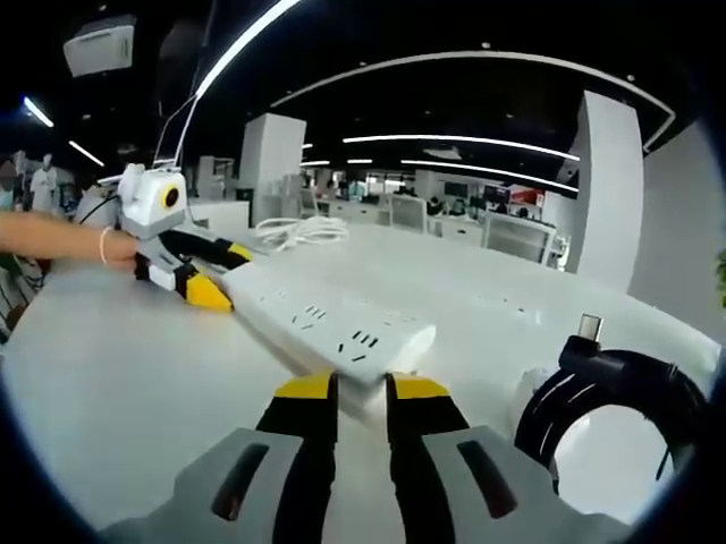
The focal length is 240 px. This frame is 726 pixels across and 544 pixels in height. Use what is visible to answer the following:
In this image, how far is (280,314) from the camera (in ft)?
0.551

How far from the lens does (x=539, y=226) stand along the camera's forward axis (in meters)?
1.060

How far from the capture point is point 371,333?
14.3 centimetres

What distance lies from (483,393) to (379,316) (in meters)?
0.095

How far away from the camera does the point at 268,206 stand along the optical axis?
4.227 m

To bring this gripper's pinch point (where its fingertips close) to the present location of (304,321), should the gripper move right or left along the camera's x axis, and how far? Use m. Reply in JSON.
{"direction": "left", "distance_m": 0.051}

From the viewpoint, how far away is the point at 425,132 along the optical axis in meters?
4.074

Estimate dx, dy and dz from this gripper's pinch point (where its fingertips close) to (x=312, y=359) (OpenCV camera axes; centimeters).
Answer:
(-4.2, 0.0, 1.2)

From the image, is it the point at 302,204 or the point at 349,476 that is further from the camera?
the point at 302,204

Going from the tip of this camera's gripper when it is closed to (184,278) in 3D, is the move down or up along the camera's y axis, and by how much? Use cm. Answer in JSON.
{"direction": "up", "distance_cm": 4.8}

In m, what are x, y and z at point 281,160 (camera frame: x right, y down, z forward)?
(-1.588, -2.199, 4.220)

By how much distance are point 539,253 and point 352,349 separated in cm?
142.9

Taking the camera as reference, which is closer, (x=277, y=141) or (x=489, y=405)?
(x=489, y=405)

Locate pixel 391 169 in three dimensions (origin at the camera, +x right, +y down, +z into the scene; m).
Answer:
(0.666, -2.244, 4.939)

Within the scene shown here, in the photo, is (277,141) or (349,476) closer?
(349,476)

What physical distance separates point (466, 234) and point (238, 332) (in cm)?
219.7

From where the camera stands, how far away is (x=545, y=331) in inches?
8.95

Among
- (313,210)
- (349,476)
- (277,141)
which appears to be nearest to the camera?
(349,476)

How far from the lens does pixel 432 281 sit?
0.360 metres

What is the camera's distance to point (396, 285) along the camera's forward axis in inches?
12.96

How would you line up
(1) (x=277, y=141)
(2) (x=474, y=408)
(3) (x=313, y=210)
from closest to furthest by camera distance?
(2) (x=474, y=408) < (3) (x=313, y=210) < (1) (x=277, y=141)

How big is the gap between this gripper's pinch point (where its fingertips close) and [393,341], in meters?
0.017

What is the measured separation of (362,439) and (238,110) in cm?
548.9

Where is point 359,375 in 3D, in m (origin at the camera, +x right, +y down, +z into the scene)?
(-0.001, 0.056, 0.119)

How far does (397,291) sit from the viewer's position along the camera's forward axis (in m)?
0.308

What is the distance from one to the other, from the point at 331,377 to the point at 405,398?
3.4 cm
